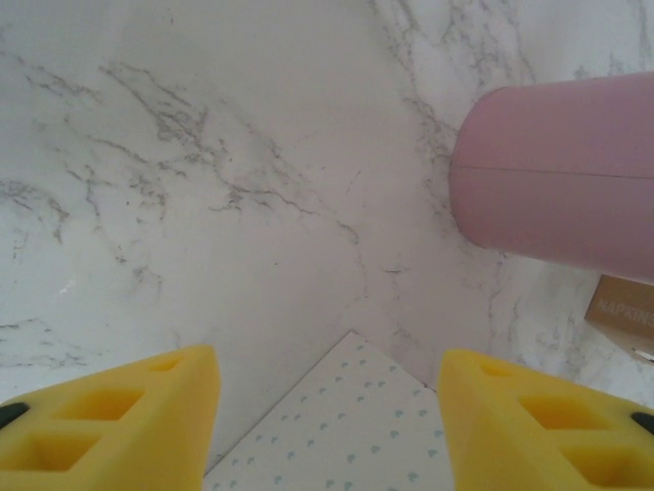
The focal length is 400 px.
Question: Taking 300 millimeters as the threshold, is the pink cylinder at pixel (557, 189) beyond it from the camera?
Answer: no

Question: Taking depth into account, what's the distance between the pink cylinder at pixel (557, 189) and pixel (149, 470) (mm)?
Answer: 200 millimeters

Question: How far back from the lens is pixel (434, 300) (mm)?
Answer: 255 millimeters

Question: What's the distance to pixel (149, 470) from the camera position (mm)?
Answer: 63 millimeters

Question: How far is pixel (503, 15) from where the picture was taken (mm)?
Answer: 236 millimeters

